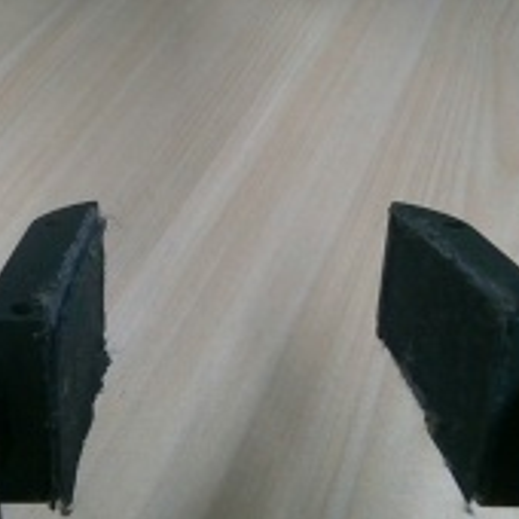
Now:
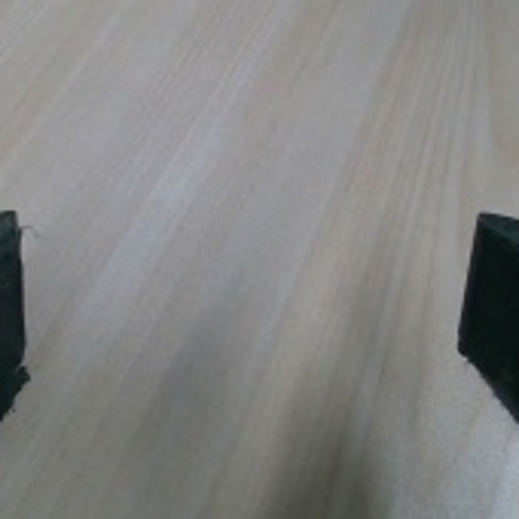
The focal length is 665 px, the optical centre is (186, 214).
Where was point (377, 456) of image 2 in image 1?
[387, 409]
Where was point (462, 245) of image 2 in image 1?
hidden
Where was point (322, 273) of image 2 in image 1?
[344, 258]
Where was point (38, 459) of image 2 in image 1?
[99, 397]
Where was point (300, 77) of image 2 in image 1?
[329, 94]
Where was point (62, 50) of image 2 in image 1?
[121, 59]
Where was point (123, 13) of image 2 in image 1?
[175, 31]
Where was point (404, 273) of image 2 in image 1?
hidden
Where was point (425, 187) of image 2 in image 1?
[435, 192]
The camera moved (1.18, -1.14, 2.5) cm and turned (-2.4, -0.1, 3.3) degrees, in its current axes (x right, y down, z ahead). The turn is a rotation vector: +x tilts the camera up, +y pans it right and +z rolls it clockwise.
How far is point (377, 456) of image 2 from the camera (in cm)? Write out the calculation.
In image 1: (387, 409)
Lens distortion: small
Without the rotation = (387, 409) rotated by (2.4, 0.1, -3.3) degrees = (396, 367)
Disparity in y = 367 - 456 = -89 px
Pixels from centre = 367 - 214 = 153 px
Depth = (focal length * move down - pixels from centre * move ahead) / disparity = (665 * (-1.14) - 153 * 2.5) / (-89) = (-758.1 - 382.5) / (-89) = -1140.6 / (-89) = 12.8 cm
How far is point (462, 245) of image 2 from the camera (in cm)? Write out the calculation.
In image 1: hidden, so can't triangulate
Estimated depth ~ 15.3 cm
